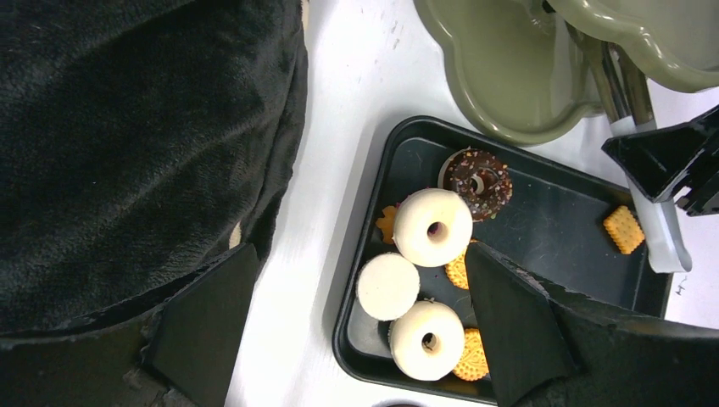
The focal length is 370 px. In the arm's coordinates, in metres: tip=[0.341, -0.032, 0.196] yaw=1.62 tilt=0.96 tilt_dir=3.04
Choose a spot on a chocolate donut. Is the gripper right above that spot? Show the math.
Chocolate donut: at (472, 173)
Going straight down, the gripper lands at: (319, 237)
Gap right in the image ≈ 0.136 m
Gap up in the image ≈ 0.056 m
Image right, in the arm's axes = (cos(yaw), sin(yaw)) = (cos(1.62), sin(1.62)) = (-0.049, 0.999)
Image up, in the arm's axes = (-sin(yaw), cos(yaw)) = (-0.999, -0.049)
Move = gap right × image right + gap up × image up = 0.136 × (-0.049, 0.999) + 0.056 × (-0.999, -0.049) = (-0.063, 0.133) m
Target = tip + move = (0.341, -0.032) + (-0.063, 0.133) = (0.278, 0.101) m
Distance to move = √((-0.063)² + 0.133²) = 0.147 m
Lined up (within 0.02 m)? 0.147 ≥ 0.02, so no
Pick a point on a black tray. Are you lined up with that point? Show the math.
Black tray: at (545, 231)
Going straight down, the gripper lands at: (319, 237)
Gap right in the image ≈ 0.235 m
Gap up in the image ≈ 0.002 m
Image right, in the arm's axes = (cos(yaw), sin(yaw)) = (cos(1.62), sin(1.62)) = (-0.049, 0.999)
Image up, in the arm's axes = (-sin(yaw), cos(yaw)) = (-0.999, -0.049)
Move = gap right × image right + gap up × image up = 0.235 × (-0.049, 0.999) + 0.002 × (-0.999, -0.049) = (-0.014, 0.235) m
Target = tip + move = (0.341, -0.032) + (-0.014, 0.235) = (0.327, 0.203) m
Distance to move = √((-0.014)² + 0.235²) = 0.235 m
Lined up (within 0.02 m)? 0.235 ≥ 0.02, so no
